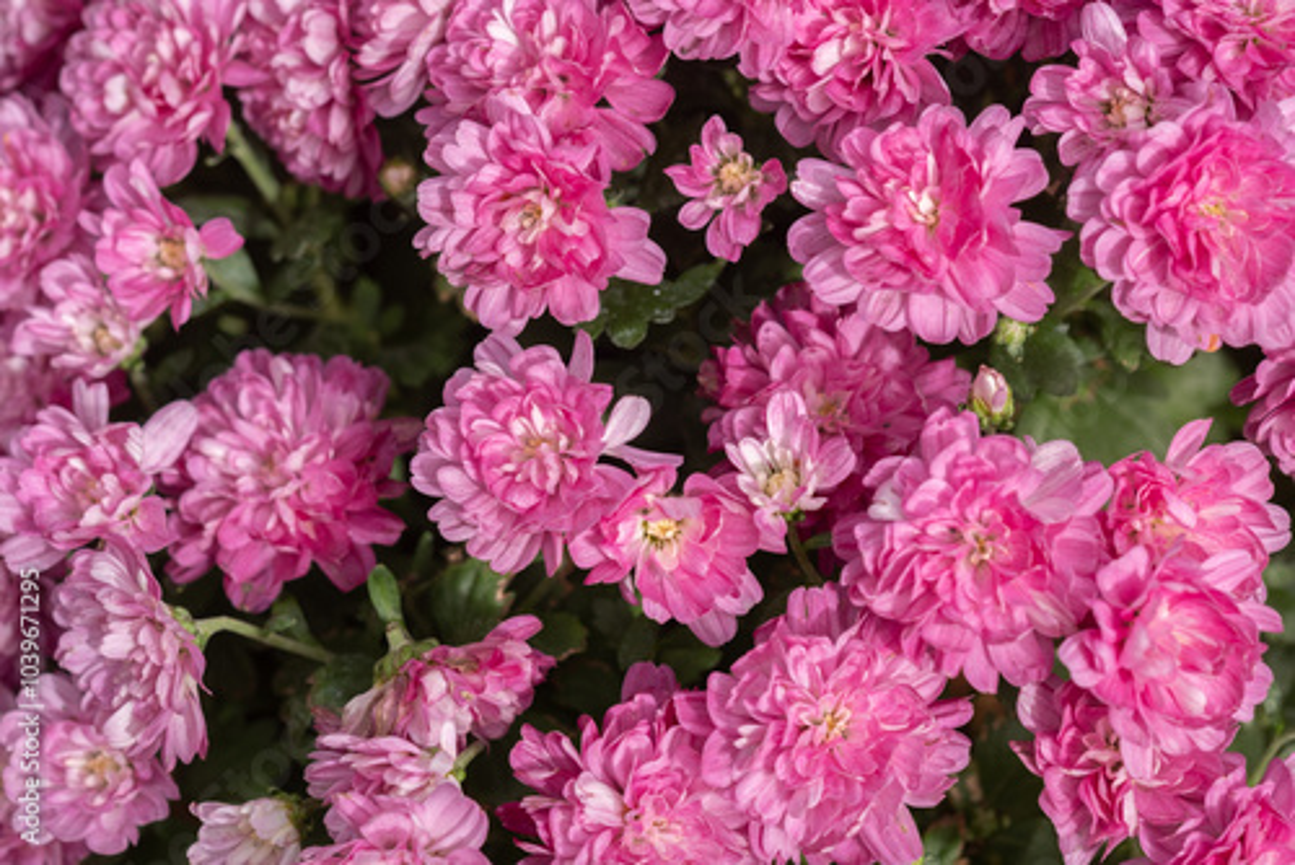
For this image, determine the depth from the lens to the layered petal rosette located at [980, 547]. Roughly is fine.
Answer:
32 cm
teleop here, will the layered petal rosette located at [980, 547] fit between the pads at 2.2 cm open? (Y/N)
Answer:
N
